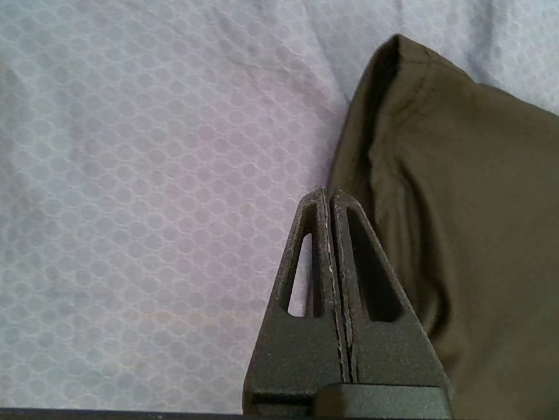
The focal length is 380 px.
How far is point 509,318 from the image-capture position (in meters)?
0.19

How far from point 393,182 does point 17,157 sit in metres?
0.16

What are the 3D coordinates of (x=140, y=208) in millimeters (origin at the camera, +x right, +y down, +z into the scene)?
(-59, -1, 165)

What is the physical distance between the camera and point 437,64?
6.85 inches

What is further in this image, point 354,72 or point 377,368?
point 354,72

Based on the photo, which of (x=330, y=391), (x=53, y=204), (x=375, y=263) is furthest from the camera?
(x=53, y=204)

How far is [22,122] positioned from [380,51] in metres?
0.16

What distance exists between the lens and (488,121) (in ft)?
0.61

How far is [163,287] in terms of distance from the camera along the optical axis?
0.537 feet

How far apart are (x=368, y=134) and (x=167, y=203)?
0.10m

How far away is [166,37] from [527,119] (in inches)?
7.11

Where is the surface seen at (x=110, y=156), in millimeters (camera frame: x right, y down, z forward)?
(-71, -23, 164)

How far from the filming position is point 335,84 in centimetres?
18.4

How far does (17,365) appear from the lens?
0.15m

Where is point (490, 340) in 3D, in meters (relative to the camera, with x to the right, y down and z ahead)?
(0.106, 0.065, 0.184)

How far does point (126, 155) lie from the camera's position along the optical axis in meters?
0.17

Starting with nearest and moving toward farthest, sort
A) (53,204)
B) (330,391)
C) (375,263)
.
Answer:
(330,391), (375,263), (53,204)

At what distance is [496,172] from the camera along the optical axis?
19.0 cm

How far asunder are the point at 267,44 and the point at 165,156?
0.230 ft

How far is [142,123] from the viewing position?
168 millimetres

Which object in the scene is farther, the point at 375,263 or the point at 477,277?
the point at 477,277

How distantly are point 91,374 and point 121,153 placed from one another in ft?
0.30

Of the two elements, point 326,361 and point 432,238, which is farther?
point 432,238
